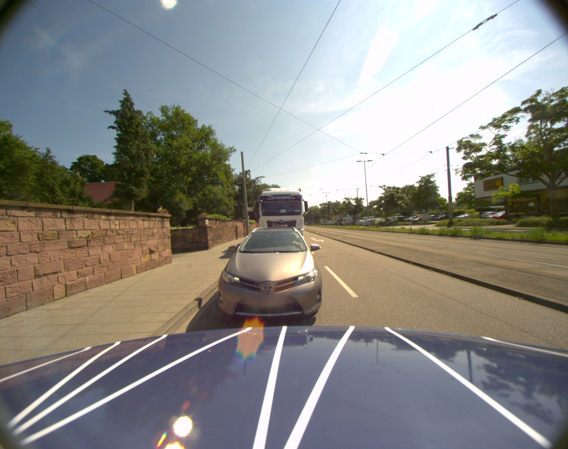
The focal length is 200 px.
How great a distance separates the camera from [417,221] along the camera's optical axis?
4290cm

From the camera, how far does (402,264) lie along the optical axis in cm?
751

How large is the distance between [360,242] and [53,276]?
49.3ft

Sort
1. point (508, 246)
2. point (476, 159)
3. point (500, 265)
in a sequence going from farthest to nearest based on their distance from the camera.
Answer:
point (476, 159) > point (508, 246) > point (500, 265)

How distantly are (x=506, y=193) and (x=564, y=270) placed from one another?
25.3 m

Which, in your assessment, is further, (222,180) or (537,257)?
(222,180)

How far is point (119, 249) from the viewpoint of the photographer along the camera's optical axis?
5644 millimetres

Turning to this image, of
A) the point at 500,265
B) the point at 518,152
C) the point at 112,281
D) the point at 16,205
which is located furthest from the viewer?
the point at 16,205

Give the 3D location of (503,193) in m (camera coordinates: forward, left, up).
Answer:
(22.94, -25.07, 3.88)

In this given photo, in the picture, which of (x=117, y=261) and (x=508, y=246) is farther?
(x=508, y=246)

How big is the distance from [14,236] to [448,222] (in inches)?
1367

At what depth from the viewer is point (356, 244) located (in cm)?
1380

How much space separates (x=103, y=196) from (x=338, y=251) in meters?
45.9

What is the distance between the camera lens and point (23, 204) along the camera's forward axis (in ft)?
86.6

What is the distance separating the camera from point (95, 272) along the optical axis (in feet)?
16.0

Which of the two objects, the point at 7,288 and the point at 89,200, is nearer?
the point at 7,288

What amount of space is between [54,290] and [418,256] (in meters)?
11.3

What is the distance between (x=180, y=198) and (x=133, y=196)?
384 inches

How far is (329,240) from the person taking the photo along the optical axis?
727 inches

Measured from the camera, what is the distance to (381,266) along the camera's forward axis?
7.42 m

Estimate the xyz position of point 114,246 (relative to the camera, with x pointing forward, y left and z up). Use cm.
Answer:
(546, 467, -54)

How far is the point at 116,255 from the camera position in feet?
18.2

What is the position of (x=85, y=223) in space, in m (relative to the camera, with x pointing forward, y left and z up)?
(4.75, 4.75, 0.09)
